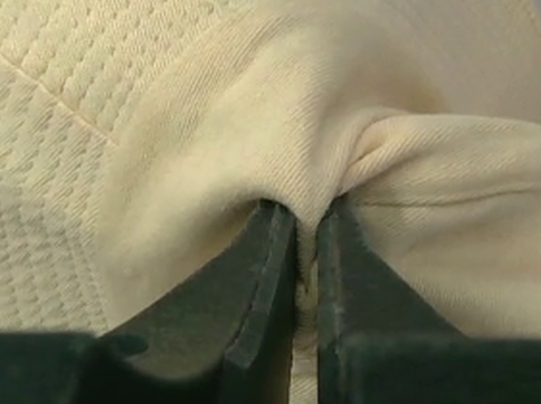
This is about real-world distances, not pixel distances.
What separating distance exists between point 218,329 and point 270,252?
2.8cm

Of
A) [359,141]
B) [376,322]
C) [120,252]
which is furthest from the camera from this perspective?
[120,252]

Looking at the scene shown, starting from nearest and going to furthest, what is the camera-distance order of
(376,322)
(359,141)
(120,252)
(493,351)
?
1. (493,351)
2. (376,322)
3. (359,141)
4. (120,252)

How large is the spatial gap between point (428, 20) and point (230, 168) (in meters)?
0.075

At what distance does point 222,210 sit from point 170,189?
0.013 metres

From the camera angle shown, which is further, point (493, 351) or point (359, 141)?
point (359, 141)

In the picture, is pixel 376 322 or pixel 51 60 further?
pixel 51 60

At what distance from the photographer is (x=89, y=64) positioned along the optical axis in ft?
0.511

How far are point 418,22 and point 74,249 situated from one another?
0.095 metres

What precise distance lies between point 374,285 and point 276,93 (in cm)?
5.3

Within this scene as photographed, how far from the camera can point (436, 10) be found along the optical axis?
0.596 feet

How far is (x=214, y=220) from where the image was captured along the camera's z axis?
140 millimetres

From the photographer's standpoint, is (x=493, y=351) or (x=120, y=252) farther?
(x=120, y=252)

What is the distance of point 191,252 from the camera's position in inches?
5.77

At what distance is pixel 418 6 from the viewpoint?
0.178m

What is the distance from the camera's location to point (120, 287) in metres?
0.162

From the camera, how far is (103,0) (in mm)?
156

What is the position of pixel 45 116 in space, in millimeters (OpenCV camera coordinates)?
(-46, -18, 159)

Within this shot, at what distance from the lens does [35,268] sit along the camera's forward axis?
17.2 cm

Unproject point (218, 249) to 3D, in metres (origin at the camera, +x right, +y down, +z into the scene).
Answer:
(-0.009, 0.009, 0.145)

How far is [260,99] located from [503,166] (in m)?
0.048

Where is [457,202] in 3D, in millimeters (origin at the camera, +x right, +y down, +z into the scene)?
(35, 0, 140)

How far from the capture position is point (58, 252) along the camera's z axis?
168 mm
